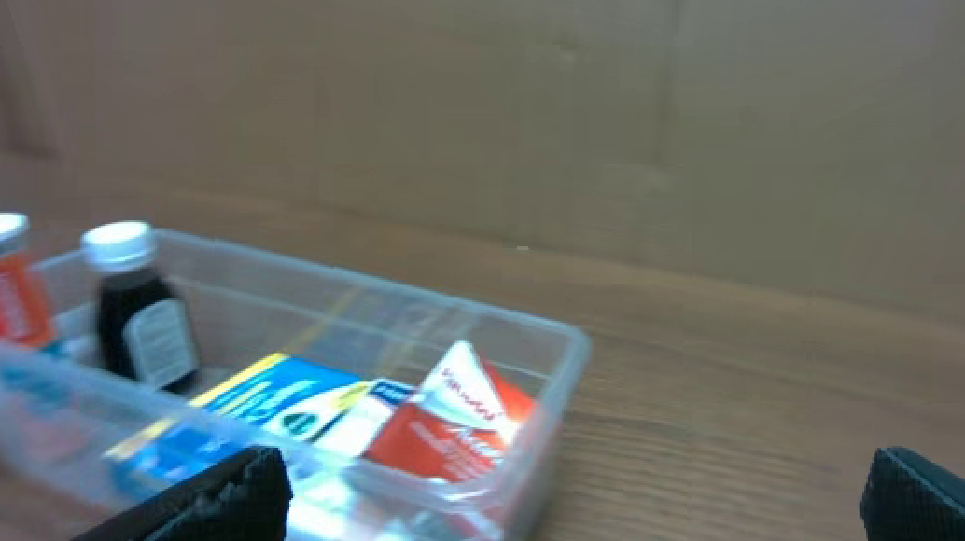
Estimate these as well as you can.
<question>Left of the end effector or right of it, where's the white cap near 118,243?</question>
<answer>Left</answer>
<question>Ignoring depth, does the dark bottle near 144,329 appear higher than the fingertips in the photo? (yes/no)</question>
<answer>Yes</answer>
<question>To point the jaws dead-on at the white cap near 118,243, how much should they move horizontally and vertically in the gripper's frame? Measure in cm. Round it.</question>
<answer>Left: 26 centimeters, down: 7 centimeters</answer>
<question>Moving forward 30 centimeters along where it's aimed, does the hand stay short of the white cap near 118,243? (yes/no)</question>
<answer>No</answer>
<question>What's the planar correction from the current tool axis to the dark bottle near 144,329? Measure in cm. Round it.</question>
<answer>Left: 26 centimeters, down: 12 centimeters</answer>
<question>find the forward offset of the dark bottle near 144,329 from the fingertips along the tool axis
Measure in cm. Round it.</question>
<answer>Around 24 centimeters</answer>
